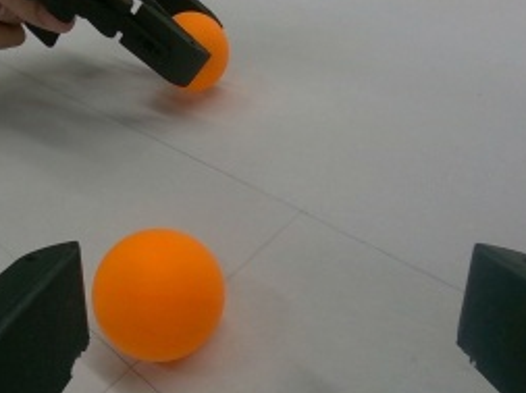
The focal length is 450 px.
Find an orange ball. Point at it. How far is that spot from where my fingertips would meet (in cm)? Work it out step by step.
Where the fingertips would meet: at (265, 269), depth ≈ 11.2 cm
Orange ball: at (159, 281), depth ≈ 12.2 cm
Ahead = object depth - fingertip depth = 12.2 - 11.2 = 1.0 cm
Right of the fingertips ≈ -2.8 cm
Down from the fingertips ≈ 0.4 cm
Straight-line distance = sqrt(ahead^2 + right^2 + down^2) = sqrt(1.0^2 + (-2.8)^2 + 0.4^2) = 3.0 cm
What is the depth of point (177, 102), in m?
0.258
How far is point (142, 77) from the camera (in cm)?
28.3
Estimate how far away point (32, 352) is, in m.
0.069
